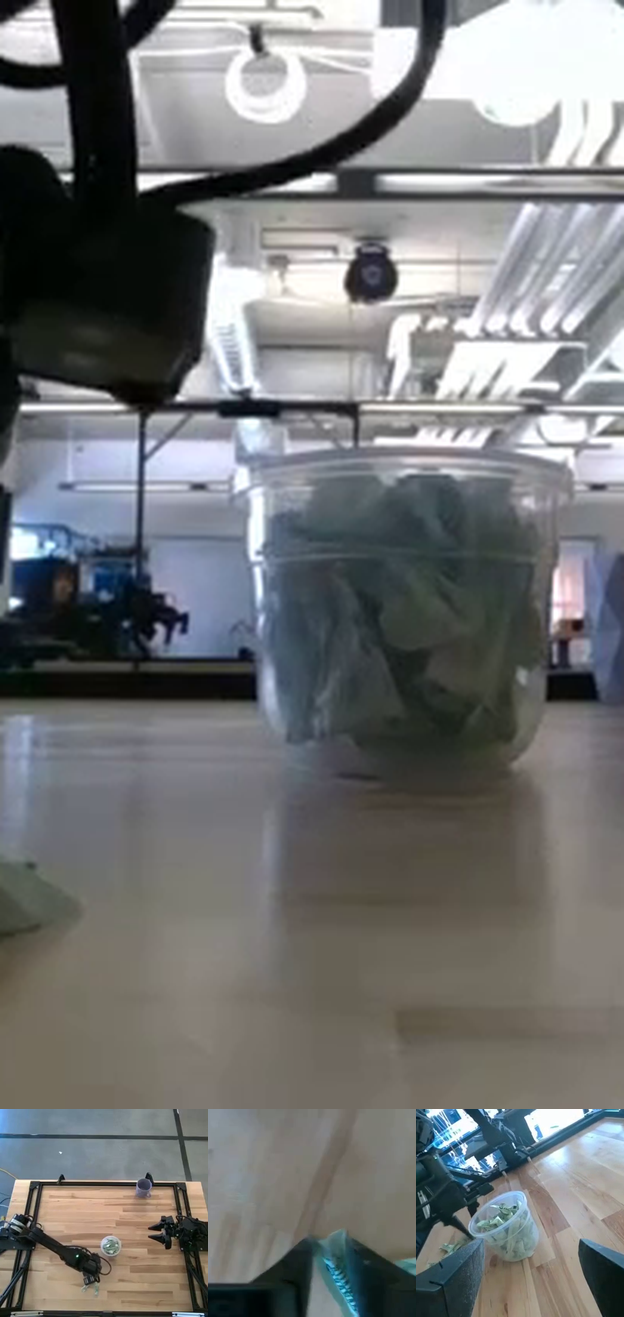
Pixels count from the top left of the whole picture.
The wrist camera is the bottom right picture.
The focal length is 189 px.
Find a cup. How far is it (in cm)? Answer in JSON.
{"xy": [504, 1227], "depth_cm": 25.8}
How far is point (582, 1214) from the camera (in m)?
0.331
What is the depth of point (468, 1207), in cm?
41.5
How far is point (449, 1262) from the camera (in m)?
0.076
